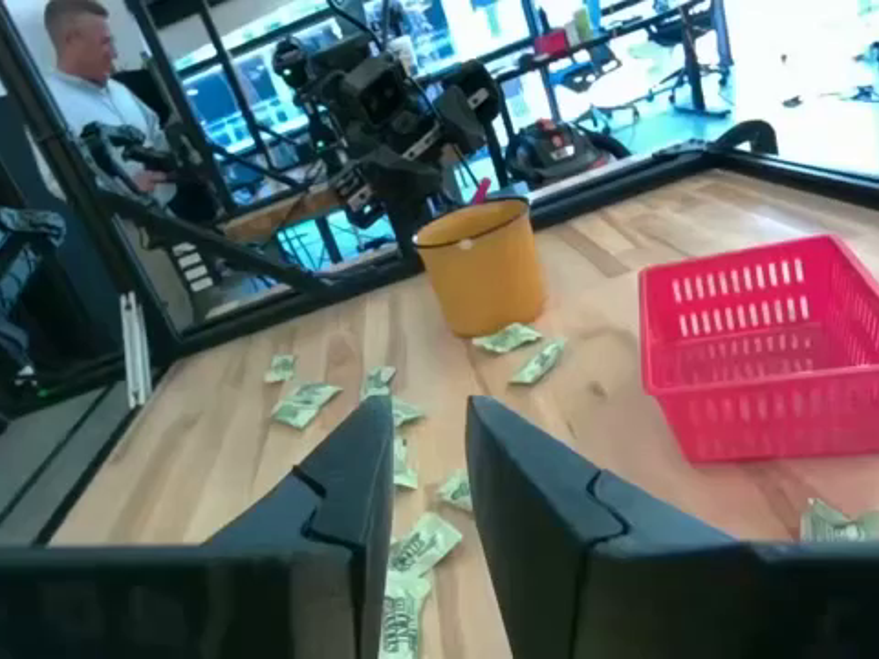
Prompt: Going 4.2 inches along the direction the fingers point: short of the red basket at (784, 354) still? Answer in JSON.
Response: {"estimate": true}

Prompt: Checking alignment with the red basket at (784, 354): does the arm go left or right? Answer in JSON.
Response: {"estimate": "right"}

